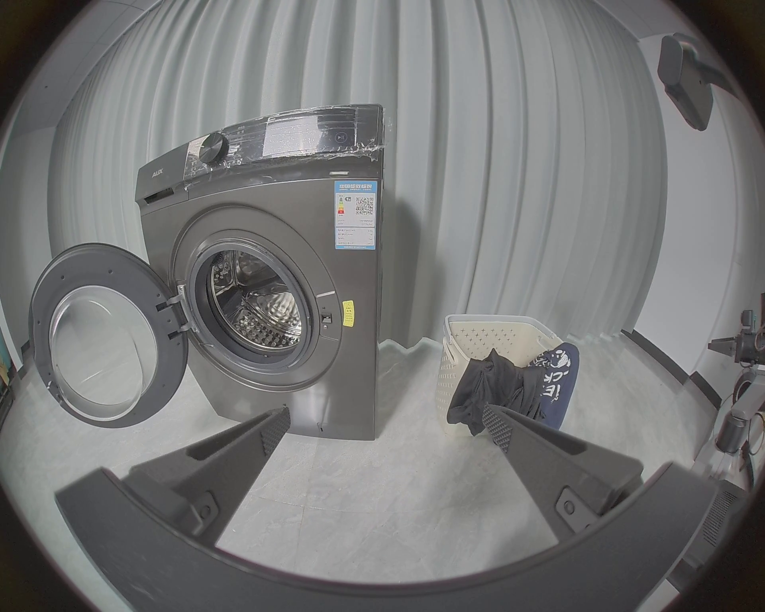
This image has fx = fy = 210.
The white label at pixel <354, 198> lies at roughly 29.9 cm from the camera.
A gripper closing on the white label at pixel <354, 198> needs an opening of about 6.6 cm.
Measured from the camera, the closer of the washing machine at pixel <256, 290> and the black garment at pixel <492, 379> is the black garment.
